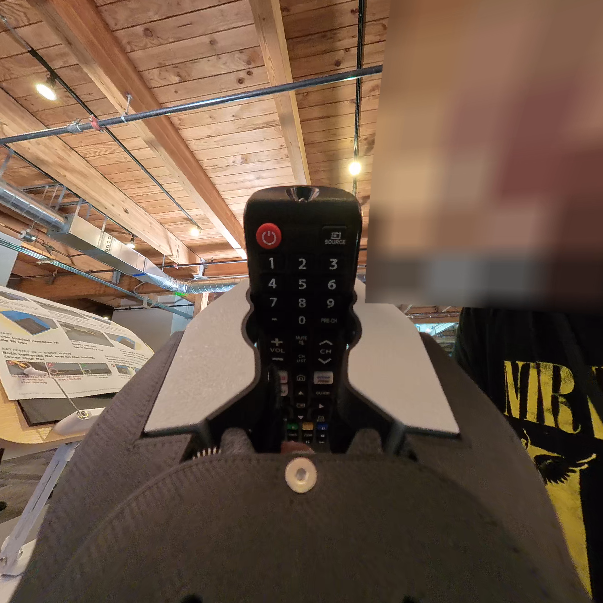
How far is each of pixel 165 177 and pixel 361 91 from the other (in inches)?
95.82

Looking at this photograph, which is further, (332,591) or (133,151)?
(133,151)

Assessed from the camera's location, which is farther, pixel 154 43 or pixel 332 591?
pixel 154 43

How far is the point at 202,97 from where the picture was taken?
2.300 m

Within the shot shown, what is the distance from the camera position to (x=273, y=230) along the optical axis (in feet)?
0.317

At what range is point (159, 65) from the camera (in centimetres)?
206.6

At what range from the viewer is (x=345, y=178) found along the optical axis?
321.3cm

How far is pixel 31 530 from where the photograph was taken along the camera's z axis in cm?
38.7

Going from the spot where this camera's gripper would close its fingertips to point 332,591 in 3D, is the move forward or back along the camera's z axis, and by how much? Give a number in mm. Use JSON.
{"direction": "back", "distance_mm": 106}

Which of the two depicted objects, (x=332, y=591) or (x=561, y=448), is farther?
(x=561, y=448)

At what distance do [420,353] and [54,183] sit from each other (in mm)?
4701

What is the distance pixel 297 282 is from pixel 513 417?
0.383m

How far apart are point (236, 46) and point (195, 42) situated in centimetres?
31.1

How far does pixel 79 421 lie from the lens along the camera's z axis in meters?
0.299

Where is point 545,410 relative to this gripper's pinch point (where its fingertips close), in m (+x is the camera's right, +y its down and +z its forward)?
(0.277, 0.135, 0.146)

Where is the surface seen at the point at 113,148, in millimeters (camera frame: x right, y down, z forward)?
(-2064, -1678, 2773)

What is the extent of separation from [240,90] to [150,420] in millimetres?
2947

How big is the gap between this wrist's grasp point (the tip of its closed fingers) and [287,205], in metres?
0.056

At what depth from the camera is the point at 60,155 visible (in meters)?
2.631

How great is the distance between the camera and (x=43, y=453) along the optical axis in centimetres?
381.3

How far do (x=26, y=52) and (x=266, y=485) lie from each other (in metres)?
3.504

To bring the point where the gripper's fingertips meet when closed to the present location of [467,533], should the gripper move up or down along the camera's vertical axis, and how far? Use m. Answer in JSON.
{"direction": "down", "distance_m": 0.049}

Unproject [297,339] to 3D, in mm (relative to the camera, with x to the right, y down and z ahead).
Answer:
(-2, 18, 119)

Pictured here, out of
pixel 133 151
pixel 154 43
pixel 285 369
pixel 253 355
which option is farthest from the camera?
pixel 133 151

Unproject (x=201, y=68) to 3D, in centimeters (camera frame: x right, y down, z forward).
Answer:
(-82.7, -192.8, 209.7)

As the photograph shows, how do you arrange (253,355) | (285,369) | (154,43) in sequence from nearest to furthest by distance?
(253,355) < (285,369) < (154,43)

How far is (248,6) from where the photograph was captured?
5.746 feet
